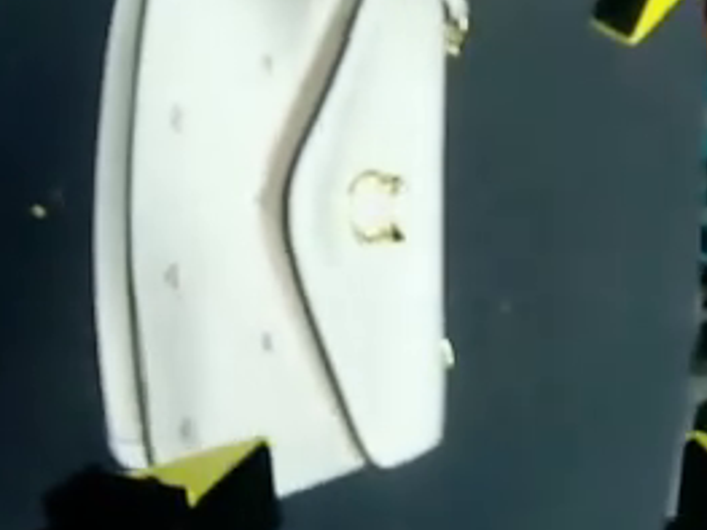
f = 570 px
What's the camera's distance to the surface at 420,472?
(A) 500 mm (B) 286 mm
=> B
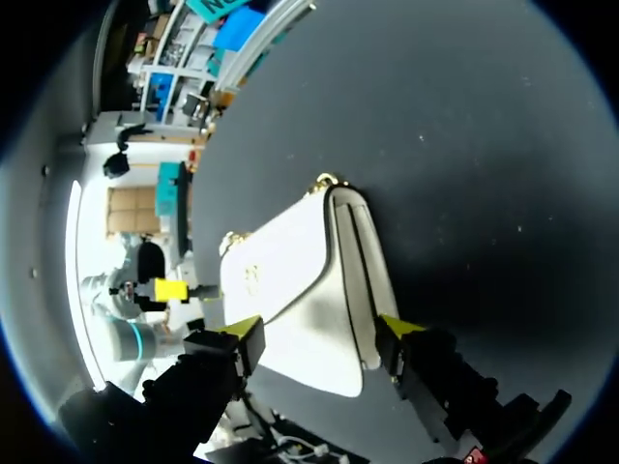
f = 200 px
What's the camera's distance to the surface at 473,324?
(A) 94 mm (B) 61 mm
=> A
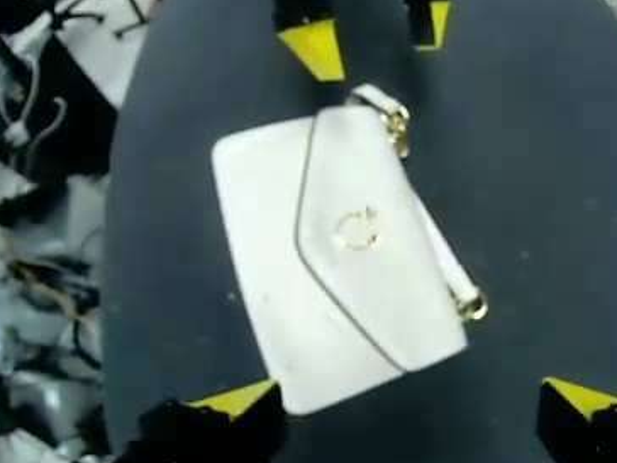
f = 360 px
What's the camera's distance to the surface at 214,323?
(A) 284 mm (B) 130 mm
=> A
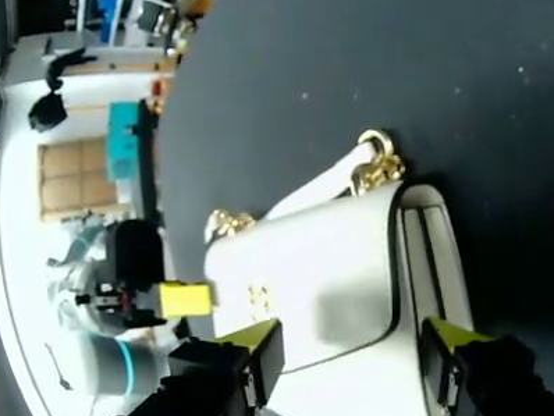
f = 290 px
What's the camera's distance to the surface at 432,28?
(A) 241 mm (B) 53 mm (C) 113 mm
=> C
